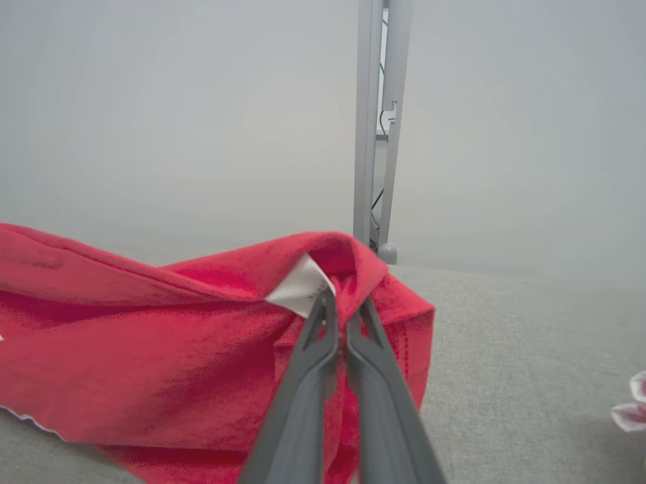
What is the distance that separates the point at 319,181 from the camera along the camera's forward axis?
0.617 metres

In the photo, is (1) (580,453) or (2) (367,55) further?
(2) (367,55)

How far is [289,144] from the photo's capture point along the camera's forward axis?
1.964 ft

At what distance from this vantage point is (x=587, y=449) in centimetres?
16.9

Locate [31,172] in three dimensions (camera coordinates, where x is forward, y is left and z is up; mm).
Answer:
(713, 607, 145)

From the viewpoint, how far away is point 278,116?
58.2 cm

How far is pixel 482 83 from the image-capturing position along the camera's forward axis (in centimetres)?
50.4

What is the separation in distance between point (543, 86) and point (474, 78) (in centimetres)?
10.0

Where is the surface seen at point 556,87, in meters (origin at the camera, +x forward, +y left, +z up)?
(0.482, -0.342, 0.227)

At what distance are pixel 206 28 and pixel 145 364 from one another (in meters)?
0.571

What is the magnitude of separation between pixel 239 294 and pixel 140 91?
2.068 feet

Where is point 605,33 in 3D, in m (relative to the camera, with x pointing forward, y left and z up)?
(0.442, -0.385, 0.286)

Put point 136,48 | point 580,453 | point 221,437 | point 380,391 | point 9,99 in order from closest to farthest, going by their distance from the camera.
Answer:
point 380,391 < point 221,437 < point 580,453 < point 136,48 < point 9,99

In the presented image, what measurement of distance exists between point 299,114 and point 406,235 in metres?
0.289

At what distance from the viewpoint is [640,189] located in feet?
1.662

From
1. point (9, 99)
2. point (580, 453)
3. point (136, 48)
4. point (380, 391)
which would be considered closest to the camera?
point (380, 391)

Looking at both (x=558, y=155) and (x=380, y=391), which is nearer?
(x=380, y=391)

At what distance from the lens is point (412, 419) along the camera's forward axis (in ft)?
0.187

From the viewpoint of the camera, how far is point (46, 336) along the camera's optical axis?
0.501 feet

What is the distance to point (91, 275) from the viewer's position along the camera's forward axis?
0.472 feet

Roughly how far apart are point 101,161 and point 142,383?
683 mm

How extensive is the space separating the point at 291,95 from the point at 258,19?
4.43 inches
